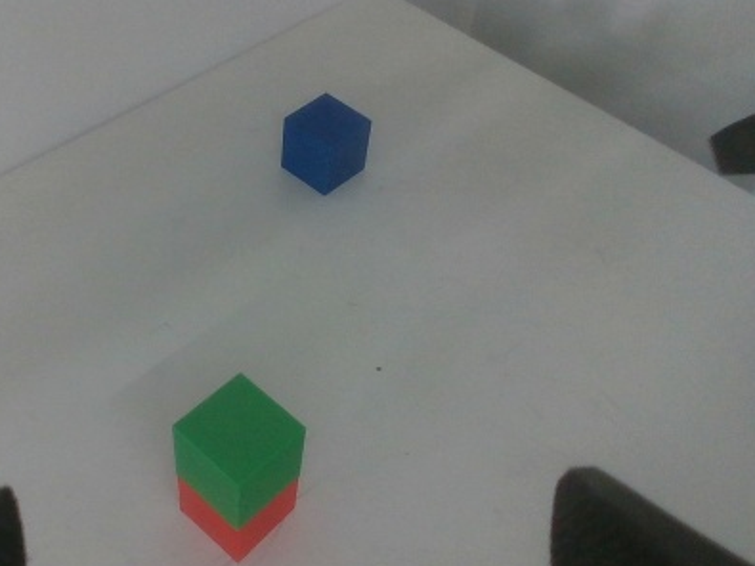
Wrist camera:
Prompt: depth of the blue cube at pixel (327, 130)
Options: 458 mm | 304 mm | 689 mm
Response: 689 mm

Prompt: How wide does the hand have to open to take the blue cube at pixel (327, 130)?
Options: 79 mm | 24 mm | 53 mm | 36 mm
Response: 79 mm

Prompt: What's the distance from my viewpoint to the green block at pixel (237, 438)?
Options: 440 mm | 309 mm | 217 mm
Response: 440 mm

